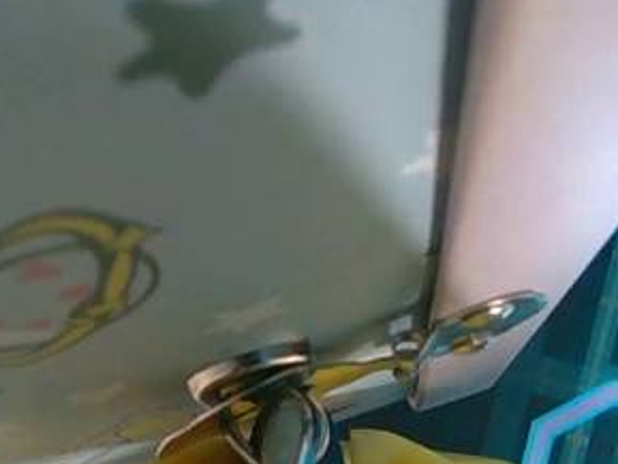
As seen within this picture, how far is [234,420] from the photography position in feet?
0.264

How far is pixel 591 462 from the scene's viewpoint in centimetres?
65.2

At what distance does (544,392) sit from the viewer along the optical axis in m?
0.658

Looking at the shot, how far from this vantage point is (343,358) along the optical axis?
3.46 inches

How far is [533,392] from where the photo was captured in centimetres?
65.9

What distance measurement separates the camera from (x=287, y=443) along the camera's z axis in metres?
0.070

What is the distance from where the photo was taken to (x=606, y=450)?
64.9 centimetres
